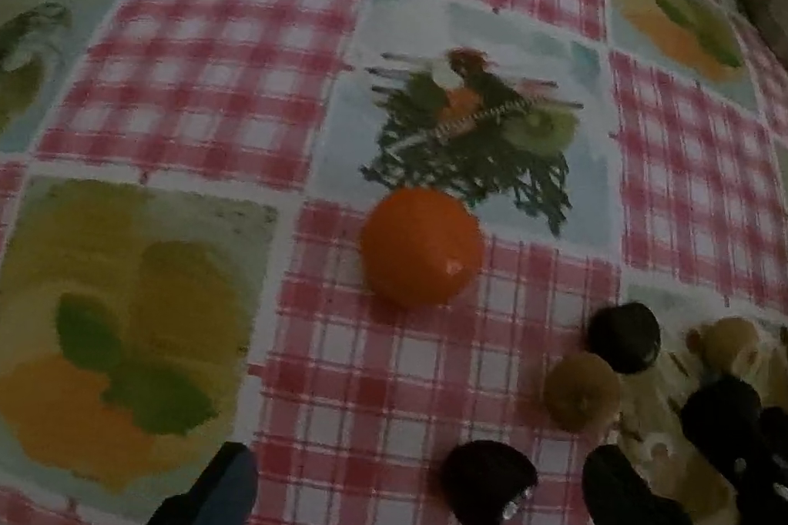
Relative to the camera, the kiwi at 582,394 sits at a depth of 6 inches.
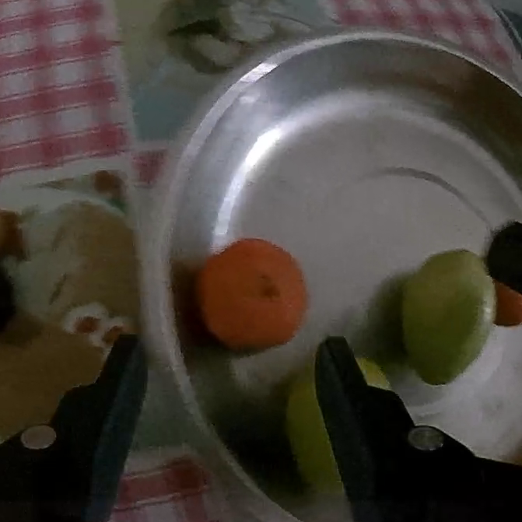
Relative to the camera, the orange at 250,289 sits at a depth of 6 inches.
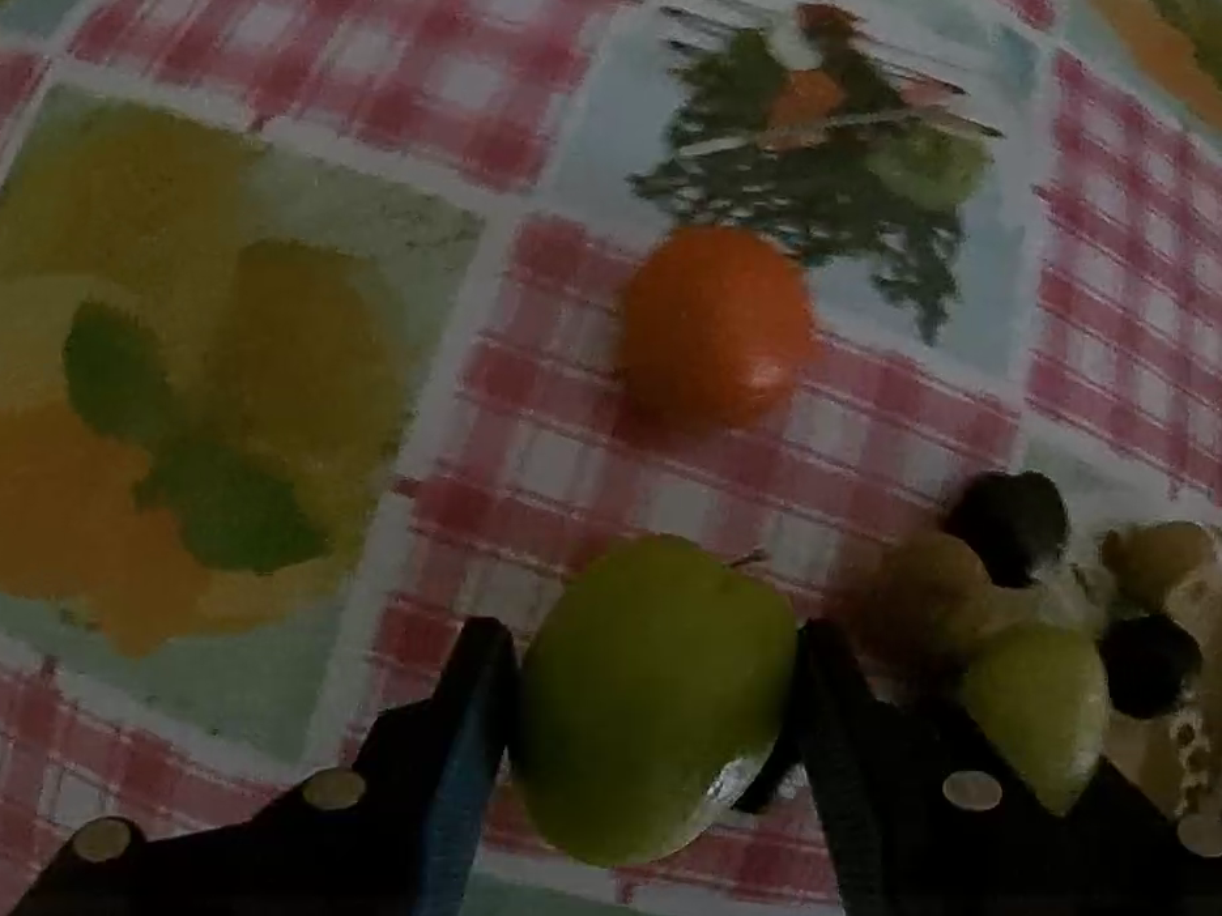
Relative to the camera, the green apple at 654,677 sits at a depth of 4 inches.
